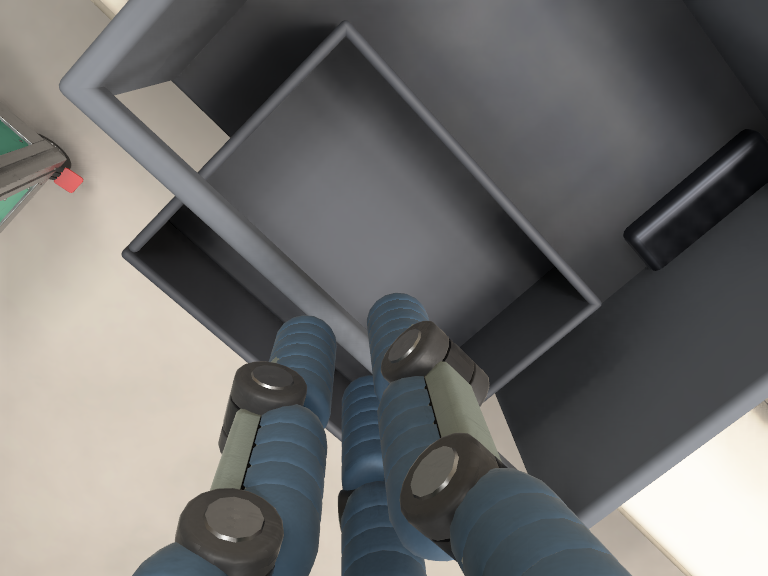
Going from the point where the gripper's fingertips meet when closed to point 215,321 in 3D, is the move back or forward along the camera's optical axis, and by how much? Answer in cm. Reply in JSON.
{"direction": "forward", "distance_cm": 8.3}

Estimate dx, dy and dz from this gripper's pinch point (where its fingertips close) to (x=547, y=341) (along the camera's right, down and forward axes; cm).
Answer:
(7.0, -0.1, 9.2)

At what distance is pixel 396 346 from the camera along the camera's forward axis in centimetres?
13.4

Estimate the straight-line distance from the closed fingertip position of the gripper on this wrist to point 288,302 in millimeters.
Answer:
135

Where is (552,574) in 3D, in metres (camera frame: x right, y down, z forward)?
(0.017, 0.029, 0.067)

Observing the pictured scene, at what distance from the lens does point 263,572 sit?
0.092 meters

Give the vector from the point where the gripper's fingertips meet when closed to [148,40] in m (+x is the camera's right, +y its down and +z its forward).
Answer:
(-0.057, -0.089, 0.014)

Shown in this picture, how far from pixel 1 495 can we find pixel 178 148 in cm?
76.8

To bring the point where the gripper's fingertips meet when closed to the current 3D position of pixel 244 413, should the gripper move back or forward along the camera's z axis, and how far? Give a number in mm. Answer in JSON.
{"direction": "back", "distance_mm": 39}

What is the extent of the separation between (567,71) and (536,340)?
11.3 centimetres

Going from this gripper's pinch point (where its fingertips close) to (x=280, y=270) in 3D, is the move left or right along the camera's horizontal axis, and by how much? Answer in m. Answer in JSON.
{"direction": "left", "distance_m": 0.024}

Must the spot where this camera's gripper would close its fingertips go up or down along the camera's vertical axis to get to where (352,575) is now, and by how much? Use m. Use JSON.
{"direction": "down", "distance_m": 0.029}

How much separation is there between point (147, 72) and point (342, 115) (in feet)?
0.264

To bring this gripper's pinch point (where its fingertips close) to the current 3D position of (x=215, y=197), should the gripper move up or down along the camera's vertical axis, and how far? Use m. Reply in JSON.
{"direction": "up", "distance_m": 0.047}

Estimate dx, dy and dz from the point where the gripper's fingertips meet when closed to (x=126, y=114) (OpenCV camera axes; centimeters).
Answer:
(-6.3, -6.8, 1.2)

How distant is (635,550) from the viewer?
1392 millimetres

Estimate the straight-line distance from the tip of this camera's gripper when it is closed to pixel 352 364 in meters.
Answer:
0.142

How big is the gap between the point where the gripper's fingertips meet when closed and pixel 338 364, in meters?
0.143

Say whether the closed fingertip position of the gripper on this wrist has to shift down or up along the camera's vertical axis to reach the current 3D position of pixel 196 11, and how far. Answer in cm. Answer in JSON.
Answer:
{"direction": "up", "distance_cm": 10.5}

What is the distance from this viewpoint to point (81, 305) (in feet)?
3.721
